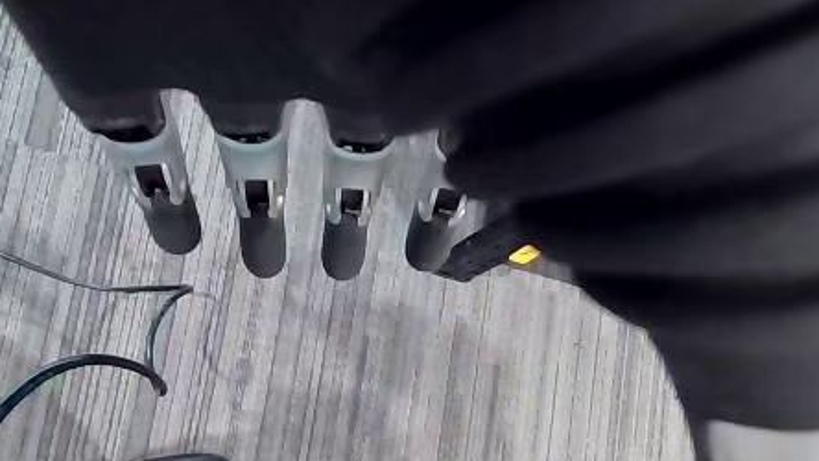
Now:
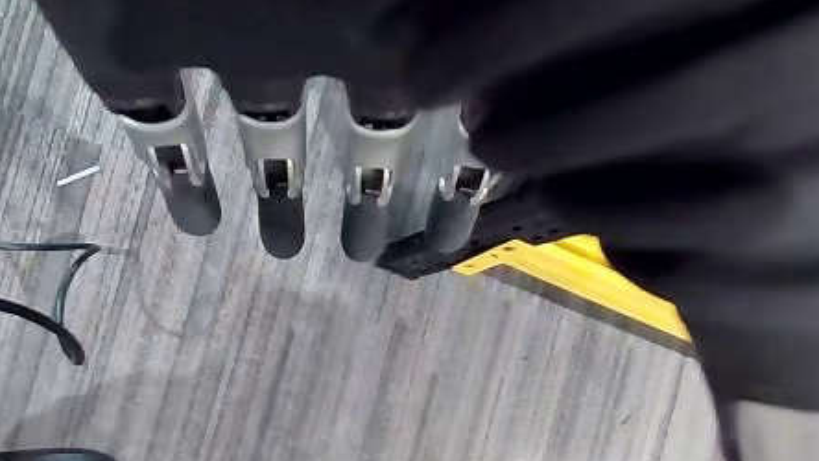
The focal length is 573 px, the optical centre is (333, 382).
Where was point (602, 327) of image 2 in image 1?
hidden
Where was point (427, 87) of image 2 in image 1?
on the gripper
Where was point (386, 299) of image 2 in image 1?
[445, 301]
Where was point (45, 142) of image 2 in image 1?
hidden
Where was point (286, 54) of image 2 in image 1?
on the gripper
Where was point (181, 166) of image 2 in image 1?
on the gripper
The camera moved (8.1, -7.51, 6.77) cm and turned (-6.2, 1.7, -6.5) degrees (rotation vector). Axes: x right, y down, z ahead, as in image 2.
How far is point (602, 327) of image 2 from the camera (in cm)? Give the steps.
Match in image 1: hidden, so can't triangulate
Depth by eye ≈ 80.4 cm
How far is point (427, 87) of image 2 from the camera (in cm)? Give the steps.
Match in image 1: it moves with the camera, so can't triangulate
Depth by eye ≈ 6.5 cm
